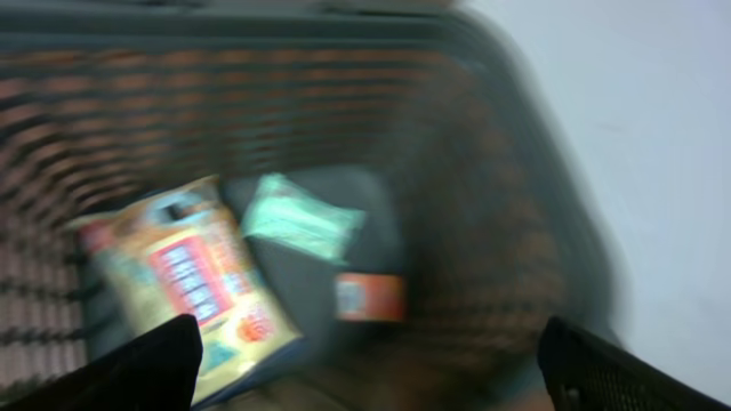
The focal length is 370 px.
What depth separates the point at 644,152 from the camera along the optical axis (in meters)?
0.51

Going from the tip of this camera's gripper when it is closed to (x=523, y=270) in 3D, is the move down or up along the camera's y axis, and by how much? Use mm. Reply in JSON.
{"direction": "down", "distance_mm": 25}

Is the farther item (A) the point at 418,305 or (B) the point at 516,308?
(A) the point at 418,305

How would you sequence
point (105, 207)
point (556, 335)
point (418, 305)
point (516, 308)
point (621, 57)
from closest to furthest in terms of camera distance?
point (556, 335) < point (516, 308) < point (105, 207) < point (418, 305) < point (621, 57)

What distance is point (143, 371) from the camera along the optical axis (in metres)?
0.07

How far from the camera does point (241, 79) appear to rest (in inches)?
11.88

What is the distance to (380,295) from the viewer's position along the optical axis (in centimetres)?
44.7

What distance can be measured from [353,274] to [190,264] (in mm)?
180

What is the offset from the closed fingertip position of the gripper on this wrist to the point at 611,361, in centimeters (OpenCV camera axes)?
(4.7, -0.4, -2.6)

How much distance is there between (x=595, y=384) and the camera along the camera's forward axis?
0.239 feet

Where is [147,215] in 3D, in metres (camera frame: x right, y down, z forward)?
(-0.221, 0.009, 0.370)

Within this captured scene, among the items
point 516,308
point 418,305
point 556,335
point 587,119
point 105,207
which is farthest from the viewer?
point 587,119

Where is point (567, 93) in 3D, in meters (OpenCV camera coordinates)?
(0.311, -0.177, 0.576)

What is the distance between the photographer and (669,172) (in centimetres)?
49.1

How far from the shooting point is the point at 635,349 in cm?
60.0

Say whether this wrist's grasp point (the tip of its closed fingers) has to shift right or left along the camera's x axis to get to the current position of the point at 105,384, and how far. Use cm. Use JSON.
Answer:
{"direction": "left", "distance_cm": 4.4}

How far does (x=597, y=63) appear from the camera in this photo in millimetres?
540

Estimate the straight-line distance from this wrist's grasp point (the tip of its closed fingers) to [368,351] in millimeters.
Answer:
327

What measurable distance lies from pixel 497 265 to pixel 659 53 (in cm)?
40.3

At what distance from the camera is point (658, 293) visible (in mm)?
547

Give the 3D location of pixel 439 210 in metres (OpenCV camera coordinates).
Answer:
(0.083, 0.005, 0.433)

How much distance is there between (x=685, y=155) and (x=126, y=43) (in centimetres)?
61.3

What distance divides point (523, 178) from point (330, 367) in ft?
0.85

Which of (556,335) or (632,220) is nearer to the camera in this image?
(556,335)

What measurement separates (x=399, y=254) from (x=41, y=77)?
0.39 m

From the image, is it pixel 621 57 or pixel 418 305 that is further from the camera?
pixel 621 57

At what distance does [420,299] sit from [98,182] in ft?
1.22
